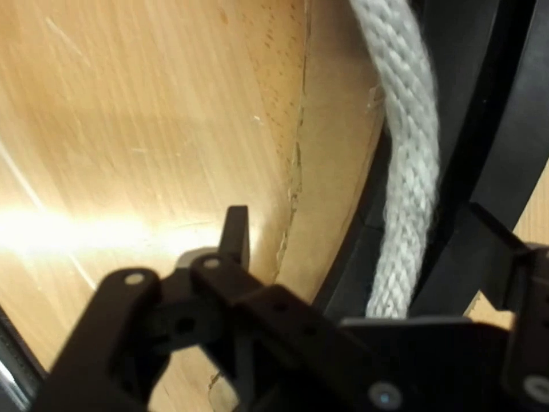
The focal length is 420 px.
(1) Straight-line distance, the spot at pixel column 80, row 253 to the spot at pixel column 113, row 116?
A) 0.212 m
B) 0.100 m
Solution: B)
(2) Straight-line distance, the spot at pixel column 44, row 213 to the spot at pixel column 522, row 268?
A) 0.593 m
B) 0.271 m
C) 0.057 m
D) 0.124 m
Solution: B)
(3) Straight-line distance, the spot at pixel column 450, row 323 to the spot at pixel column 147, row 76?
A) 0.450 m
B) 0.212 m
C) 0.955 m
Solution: B)
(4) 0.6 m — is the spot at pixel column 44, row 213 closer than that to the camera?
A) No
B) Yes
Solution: B)
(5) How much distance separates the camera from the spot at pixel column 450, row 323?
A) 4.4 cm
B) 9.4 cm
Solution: B)
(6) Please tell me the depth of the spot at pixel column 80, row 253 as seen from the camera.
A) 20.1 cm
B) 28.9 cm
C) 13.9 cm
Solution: B)
